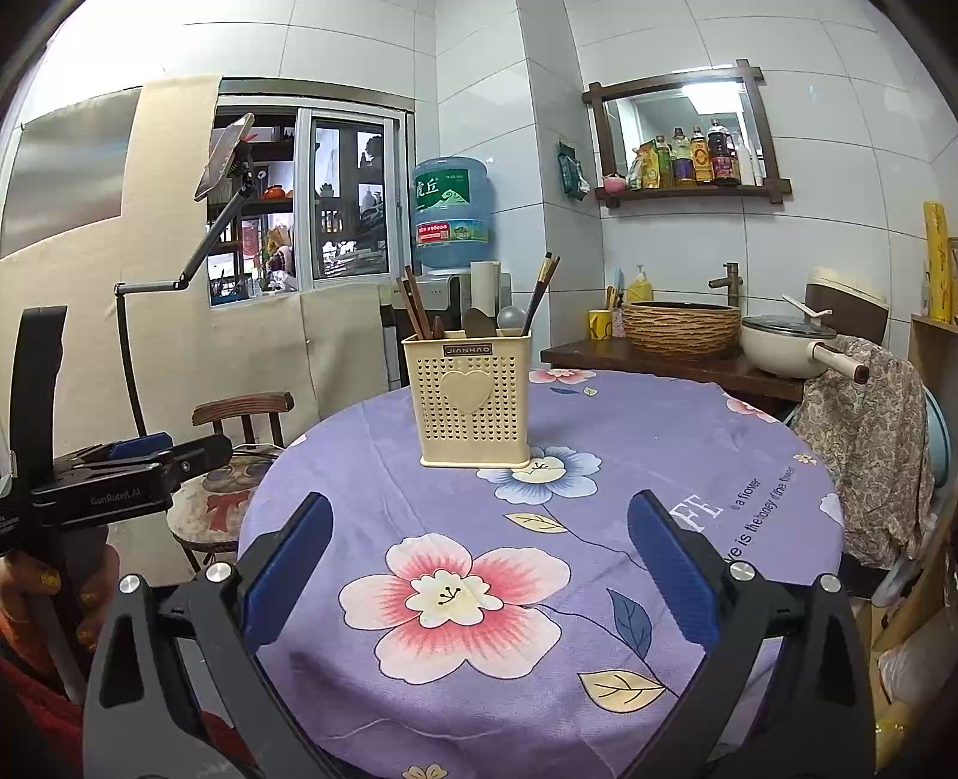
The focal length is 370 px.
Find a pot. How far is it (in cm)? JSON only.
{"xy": [786, 347], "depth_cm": 61.4}
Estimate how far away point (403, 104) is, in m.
1.158
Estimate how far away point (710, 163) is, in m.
0.884
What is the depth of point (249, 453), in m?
0.723
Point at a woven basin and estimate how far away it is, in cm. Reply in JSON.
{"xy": [673, 331], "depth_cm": 86.1}
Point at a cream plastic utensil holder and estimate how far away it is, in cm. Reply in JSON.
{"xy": [470, 385], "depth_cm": 40.4}
